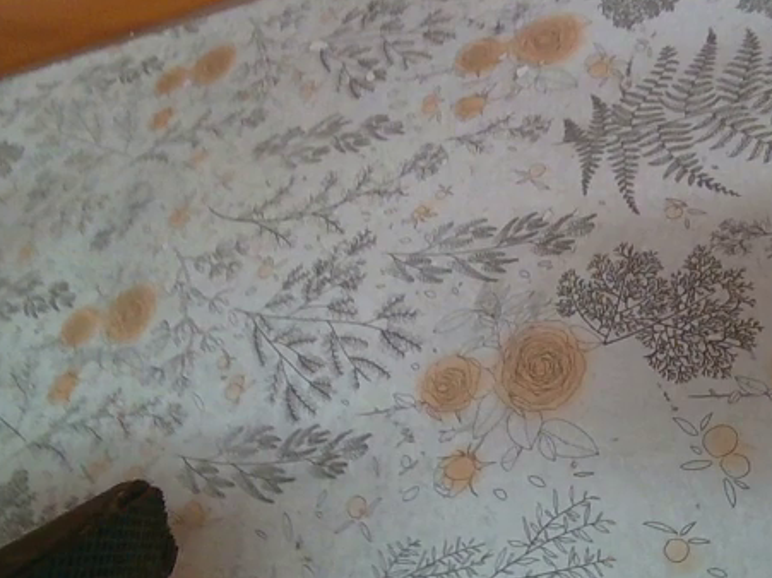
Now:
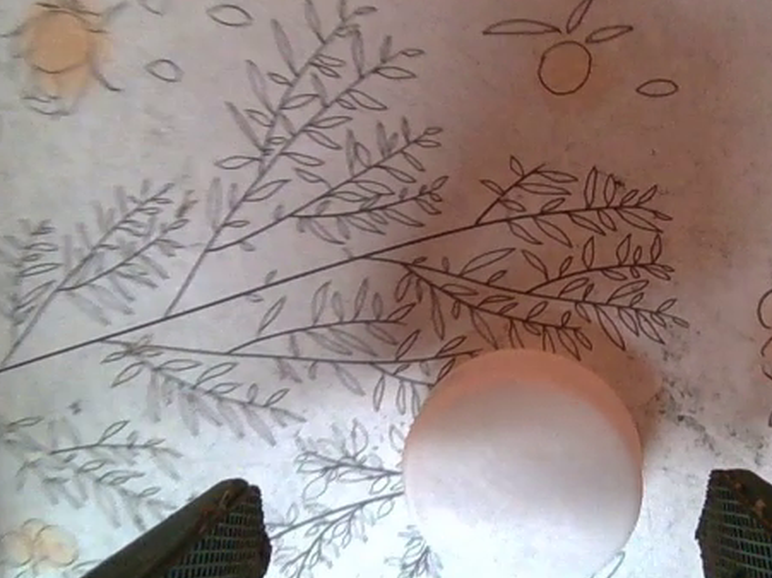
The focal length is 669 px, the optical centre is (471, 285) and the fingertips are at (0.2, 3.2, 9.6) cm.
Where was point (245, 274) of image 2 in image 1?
out of view
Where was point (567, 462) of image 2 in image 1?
out of view
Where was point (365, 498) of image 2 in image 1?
out of view
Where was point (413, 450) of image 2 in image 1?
out of view
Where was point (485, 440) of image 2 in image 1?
out of view
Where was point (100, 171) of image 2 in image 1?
[453, 527]
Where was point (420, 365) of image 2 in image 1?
out of view
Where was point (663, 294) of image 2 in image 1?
out of view
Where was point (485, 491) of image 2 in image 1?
out of view
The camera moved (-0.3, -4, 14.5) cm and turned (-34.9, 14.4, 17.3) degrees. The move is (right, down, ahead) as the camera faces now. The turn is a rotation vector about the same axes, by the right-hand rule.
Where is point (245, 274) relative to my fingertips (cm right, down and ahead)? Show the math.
Match in image 1: out of view, so can't triangulate
Depth by eye ≈ 12.0 cm
Right of the camera = (x - centre x) × depth / focal length = (245 - 471) × 12.0 / 669 = -4.1 cm
Down from the camera = (y - centre y) × depth / focal length = (274 - 285) × 12.0 / 669 = -0.2 cm
From the fingertips = (right, down, depth) - fingertips = (-4.1, -0.2, 12.0) - (0.2, 3.2, 9.6) = (-4.3, -3.4, 2.4) cm
Is that point where the fingertips would close? no
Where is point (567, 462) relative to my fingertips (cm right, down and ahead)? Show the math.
Match in image 1: out of view, so can't triangulate
Depth by eye ≈ 9.9 cm
Right of the camera = (x - centre x) × depth / focal length = (567 - 471) × 9.9 / 669 = 1.4 cm
Down from the camera = (y - centre y) × depth / focal length = (462 - 285) × 9.9 / 669 = 2.6 cm
From the fingertips = (right, down, depth) - fingertips = (1.4, 2.6, 9.9) - (0.2, 3.2, 9.6) = (1.2, -0.6, 0.3) cm
Is that point where the fingertips would close? maybe
